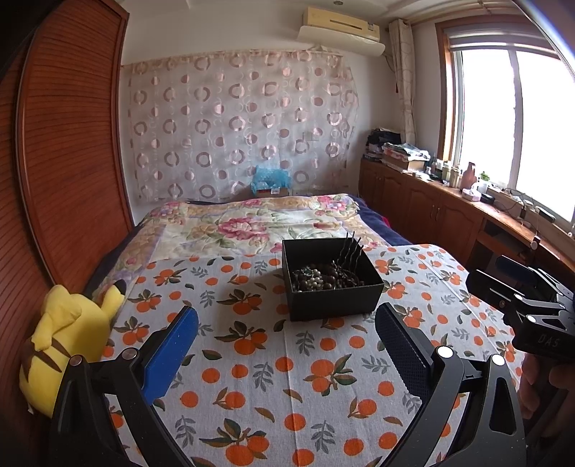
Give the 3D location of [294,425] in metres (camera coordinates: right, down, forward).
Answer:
(0.008, 0.184, 0.168)

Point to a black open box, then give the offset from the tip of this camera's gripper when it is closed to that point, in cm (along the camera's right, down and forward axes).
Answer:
[336, 300], offset (6.4, 3.8, 14.5)

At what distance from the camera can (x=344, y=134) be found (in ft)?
6.574

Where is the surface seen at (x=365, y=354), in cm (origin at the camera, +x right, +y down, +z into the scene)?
(9.9, 13.9, 24.4)

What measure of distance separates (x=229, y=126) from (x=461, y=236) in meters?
2.074

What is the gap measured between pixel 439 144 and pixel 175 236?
2.209 m

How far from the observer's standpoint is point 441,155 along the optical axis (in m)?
1.539

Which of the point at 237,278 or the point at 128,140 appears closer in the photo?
the point at 237,278

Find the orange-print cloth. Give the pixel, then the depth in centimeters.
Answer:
(270,374), 22.4 centimeters

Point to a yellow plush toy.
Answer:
(68, 338)

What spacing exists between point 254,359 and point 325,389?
0.299ft

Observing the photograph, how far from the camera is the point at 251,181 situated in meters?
2.104

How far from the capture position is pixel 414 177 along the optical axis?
149.0 cm

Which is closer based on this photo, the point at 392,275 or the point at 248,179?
the point at 392,275

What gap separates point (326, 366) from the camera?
0.232 m

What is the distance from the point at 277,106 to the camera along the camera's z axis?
1783mm

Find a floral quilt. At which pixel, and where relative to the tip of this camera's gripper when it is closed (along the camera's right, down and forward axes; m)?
(248, 226), offset (-0.210, -0.130, 1.052)

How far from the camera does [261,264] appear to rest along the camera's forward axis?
402 millimetres

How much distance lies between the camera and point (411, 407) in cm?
17.1

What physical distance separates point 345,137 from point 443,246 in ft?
4.696

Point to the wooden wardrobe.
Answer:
(65, 172)

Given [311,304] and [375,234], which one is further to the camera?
[375,234]

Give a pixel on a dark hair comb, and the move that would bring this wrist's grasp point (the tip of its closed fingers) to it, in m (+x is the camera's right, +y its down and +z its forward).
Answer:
[349,252], offset (0.109, -0.022, 0.248)
